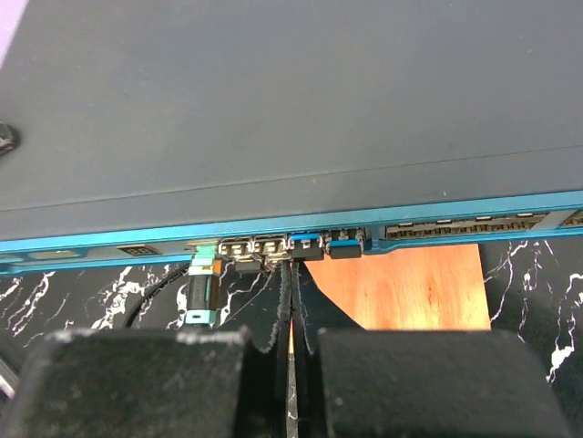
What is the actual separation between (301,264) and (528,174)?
8.5 centimetres

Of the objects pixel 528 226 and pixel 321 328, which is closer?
pixel 321 328

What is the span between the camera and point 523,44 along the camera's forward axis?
0.446ft

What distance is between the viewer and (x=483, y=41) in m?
0.14

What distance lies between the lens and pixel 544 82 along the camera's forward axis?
0.421ft

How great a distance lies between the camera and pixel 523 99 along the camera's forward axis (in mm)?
128

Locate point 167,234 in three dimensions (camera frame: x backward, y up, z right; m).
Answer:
(-0.142, -0.005, -0.051)

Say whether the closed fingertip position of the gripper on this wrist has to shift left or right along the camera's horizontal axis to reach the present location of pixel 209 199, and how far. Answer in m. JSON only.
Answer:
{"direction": "left", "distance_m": 0.032}

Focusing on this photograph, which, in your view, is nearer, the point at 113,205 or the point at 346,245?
the point at 346,245

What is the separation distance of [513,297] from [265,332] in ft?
1.33

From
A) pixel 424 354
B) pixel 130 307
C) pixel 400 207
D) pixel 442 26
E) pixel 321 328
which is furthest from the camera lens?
pixel 130 307

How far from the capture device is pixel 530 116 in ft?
0.41

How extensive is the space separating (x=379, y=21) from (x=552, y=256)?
374mm

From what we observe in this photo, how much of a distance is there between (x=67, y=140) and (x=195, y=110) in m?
0.07

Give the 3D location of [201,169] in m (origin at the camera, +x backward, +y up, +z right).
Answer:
(-0.150, 0.023, -0.039)

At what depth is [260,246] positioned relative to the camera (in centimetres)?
14.3

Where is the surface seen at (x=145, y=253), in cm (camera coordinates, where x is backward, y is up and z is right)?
(-17.6, -1.5, -7.4)

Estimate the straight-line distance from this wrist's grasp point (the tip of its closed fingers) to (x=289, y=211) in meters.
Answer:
0.03

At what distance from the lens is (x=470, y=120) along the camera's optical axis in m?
0.13

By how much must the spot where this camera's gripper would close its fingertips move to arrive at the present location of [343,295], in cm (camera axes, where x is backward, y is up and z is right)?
(-26.9, -6.5, 5.9)

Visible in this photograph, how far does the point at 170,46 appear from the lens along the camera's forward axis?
0.18 meters

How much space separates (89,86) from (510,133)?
7.82 inches

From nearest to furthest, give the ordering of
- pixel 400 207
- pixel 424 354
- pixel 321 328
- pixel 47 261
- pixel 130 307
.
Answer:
pixel 424 354 < pixel 321 328 < pixel 400 207 < pixel 47 261 < pixel 130 307

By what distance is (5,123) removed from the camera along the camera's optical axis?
19.0 centimetres

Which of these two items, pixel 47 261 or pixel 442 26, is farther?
pixel 47 261

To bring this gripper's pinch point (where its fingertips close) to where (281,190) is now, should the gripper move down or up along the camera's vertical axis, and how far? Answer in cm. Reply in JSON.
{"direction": "up", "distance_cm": 3.2}

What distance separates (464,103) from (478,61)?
0.81 inches
